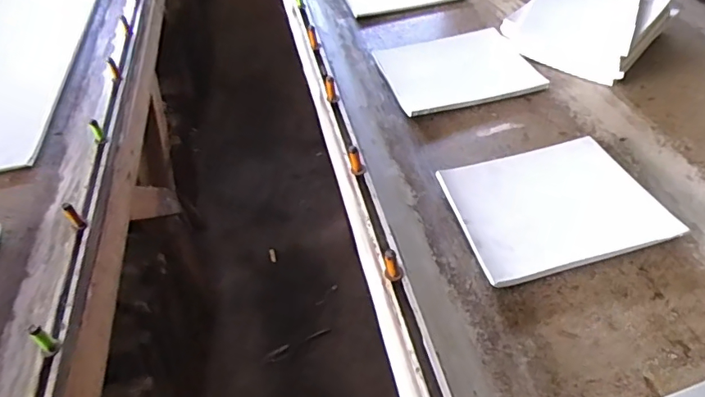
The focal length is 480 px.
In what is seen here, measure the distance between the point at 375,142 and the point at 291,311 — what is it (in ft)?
3.066

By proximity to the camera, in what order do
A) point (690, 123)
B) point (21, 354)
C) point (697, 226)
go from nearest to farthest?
1. point (697, 226)
2. point (21, 354)
3. point (690, 123)

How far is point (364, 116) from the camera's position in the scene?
83.7 centimetres

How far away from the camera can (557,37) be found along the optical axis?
881 mm

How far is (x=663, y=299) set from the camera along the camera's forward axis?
1.733 ft

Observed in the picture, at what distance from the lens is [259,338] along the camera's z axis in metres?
1.515

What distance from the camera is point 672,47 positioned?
88.3 centimetres

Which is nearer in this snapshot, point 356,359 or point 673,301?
point 673,301

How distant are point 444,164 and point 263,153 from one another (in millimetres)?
1340

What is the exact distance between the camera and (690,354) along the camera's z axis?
0.481 m

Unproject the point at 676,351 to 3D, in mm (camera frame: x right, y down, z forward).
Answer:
(357, 168, 486)

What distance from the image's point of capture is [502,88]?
33.02 inches

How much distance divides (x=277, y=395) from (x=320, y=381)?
0.132 metres

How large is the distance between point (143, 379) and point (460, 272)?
0.693 m

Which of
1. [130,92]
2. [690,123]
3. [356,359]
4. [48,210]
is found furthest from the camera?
[356,359]

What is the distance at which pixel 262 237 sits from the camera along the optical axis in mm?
1747

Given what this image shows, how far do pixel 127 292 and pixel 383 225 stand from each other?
0.725 metres

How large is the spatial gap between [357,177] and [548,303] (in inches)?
12.04

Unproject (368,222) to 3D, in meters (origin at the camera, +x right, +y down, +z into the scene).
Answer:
(0.023, 0.032, 0.628)

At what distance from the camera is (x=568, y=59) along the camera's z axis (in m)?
0.861

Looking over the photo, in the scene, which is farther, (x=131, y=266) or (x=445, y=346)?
(x=131, y=266)

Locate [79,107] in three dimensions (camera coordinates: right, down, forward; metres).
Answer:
(-0.567, -0.191, 1.077)
